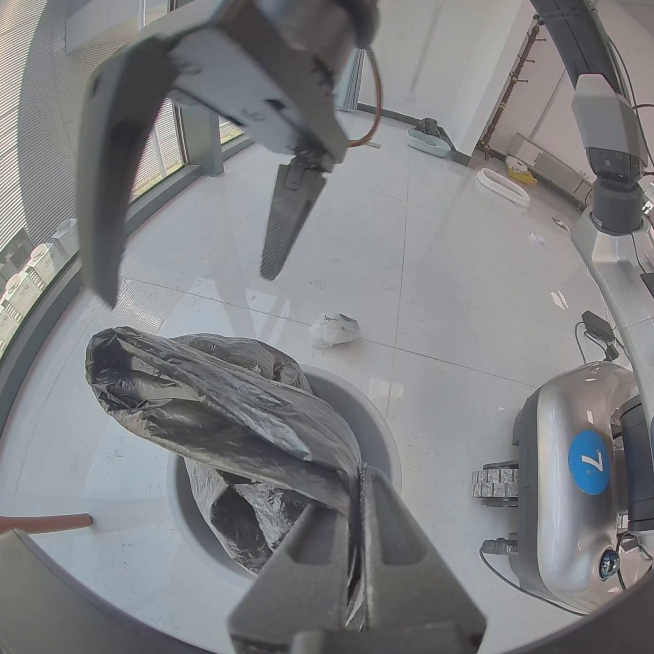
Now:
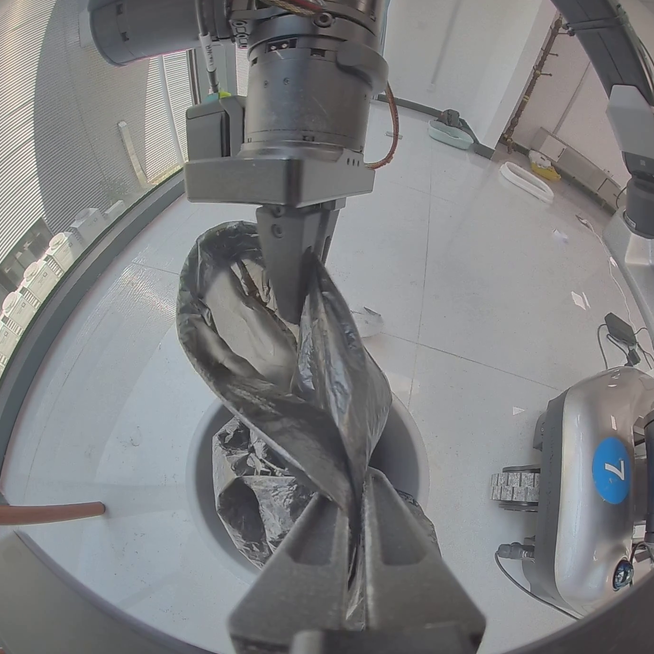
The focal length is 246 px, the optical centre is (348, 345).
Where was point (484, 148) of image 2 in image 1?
[461, 155]
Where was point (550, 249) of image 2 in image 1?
[526, 252]
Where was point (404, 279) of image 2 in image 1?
[381, 285]
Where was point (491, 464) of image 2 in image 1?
[472, 462]
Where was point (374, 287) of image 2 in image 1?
[351, 295]
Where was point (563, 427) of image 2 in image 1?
[538, 422]
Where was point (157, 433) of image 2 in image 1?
[141, 444]
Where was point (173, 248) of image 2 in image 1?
[154, 260]
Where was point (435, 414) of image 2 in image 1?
[414, 416]
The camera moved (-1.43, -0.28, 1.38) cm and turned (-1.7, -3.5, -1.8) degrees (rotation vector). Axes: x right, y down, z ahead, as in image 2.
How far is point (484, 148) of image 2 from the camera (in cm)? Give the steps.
Same point in image 1: (461, 155)
Lens distortion: too large to triangulate
Estimated depth ≈ 144.8 cm
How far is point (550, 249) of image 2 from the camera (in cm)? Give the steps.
Same point in image 1: (526, 252)
Lens distortion: too large to triangulate
Estimated depth ≈ 96.3 cm
